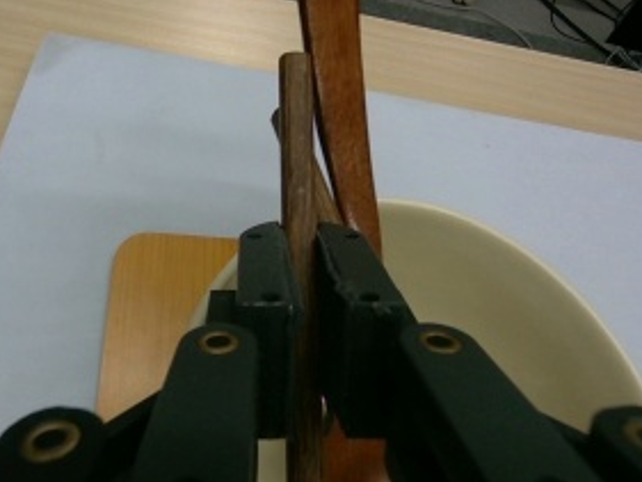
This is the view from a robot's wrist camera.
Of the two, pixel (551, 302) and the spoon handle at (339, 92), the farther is pixel (551, 302).
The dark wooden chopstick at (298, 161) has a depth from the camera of 10 cm.
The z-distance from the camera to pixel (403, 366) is 7 cm.
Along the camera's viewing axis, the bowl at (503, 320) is 16 cm out.
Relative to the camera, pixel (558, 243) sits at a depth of 26 cm.
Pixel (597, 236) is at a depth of 27 cm.
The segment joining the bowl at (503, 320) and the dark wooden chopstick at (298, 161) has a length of 9 cm.
